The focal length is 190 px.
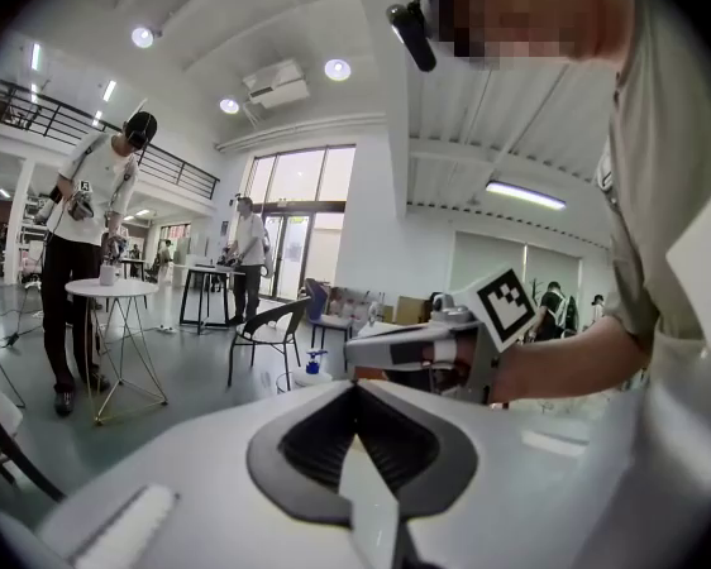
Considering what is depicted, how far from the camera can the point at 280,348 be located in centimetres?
191.1

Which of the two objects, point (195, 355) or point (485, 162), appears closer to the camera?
point (195, 355)

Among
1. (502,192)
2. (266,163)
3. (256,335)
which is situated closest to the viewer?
(256,335)

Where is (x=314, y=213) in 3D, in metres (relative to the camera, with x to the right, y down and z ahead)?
(-1.025, -1.805, 4.568)

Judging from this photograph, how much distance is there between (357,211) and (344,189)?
0.872 meters

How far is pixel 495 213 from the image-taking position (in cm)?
334.0

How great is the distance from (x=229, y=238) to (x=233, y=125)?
12.180ft

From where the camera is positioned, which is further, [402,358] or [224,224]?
[224,224]

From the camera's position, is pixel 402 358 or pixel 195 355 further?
pixel 195 355

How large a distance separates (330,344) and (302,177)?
4.551 m

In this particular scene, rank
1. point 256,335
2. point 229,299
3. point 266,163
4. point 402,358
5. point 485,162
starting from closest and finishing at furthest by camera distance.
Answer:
point 402,358 < point 256,335 < point 485,162 < point 229,299 < point 266,163

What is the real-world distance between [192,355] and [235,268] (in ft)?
4.365

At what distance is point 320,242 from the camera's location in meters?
4.525

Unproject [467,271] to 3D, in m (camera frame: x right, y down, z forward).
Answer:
(2.359, -0.286, 3.708)

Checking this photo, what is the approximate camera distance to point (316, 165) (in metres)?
4.676

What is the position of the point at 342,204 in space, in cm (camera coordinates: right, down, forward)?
(-31.2, -193.9, 438.8)

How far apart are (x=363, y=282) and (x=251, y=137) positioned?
5352mm

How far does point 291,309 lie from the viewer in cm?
121.4

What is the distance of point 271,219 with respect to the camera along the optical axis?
15.950 feet

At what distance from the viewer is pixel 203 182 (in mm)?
4578

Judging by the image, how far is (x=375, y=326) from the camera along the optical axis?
169.0 centimetres

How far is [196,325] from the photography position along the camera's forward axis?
6.459ft

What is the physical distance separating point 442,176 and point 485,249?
201.6 centimetres
